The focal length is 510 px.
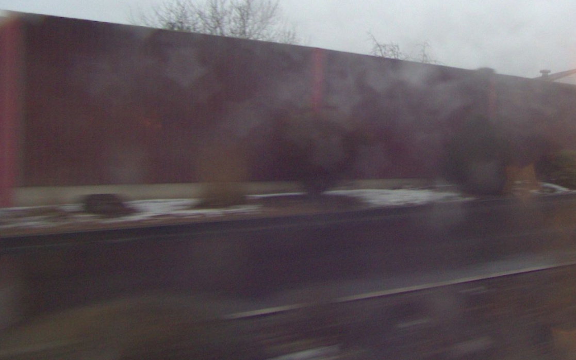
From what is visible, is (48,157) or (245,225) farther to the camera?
(48,157)

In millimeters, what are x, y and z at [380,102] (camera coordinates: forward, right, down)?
(12613, 2346, -1870)

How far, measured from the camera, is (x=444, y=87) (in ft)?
44.2

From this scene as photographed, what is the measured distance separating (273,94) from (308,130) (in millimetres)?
1631

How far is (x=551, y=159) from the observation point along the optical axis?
14011 mm

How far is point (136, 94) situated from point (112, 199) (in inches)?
96.8

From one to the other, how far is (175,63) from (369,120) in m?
4.83

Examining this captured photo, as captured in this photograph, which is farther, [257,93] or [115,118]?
[257,93]

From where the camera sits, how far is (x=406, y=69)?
12.9 metres

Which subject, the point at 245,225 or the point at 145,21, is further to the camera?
the point at 145,21

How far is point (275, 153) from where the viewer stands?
454 inches

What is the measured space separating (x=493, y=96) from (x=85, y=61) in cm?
1097

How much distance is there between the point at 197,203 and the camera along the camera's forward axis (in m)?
9.63

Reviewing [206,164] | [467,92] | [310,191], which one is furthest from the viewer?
[467,92]

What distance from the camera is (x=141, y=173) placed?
34.8ft

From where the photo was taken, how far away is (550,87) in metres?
15.6

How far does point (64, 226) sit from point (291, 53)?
5.86m

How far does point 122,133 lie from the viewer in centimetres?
1037

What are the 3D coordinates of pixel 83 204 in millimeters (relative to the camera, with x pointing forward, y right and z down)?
(8701, -3222, 350)

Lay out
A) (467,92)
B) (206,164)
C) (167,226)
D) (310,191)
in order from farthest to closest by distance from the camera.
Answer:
(467,92) → (310,191) → (206,164) → (167,226)

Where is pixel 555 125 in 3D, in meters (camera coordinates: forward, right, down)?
(15.92, 8.96, -1.71)

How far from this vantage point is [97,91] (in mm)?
10084

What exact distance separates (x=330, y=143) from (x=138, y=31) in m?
4.30
